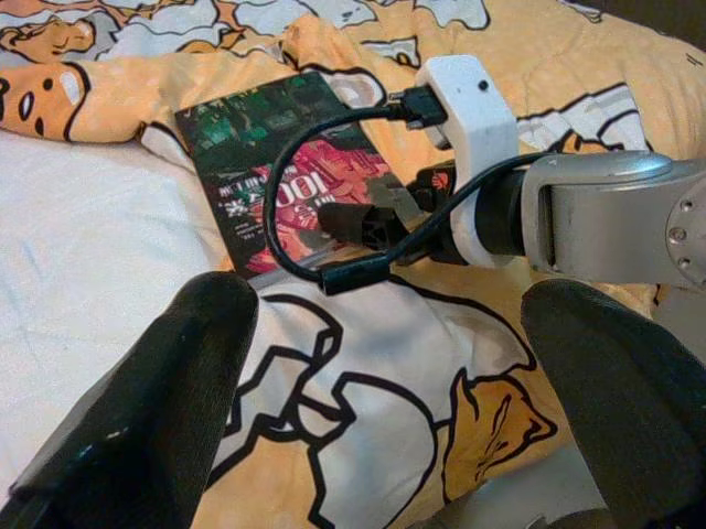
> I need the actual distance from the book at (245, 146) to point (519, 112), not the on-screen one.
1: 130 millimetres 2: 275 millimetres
2: 275 millimetres
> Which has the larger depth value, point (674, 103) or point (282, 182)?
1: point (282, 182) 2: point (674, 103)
2: point (674, 103)
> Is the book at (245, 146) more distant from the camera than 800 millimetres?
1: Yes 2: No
2: No
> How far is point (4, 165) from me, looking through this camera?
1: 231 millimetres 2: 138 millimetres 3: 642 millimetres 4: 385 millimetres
4: 385 millimetres
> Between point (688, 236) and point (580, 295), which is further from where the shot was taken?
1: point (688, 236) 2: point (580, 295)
1: point (688, 236)
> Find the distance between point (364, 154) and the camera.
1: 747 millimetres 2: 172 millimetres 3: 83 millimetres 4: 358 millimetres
4: 358 millimetres
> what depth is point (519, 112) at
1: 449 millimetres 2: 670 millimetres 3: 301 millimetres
1: 449 millimetres
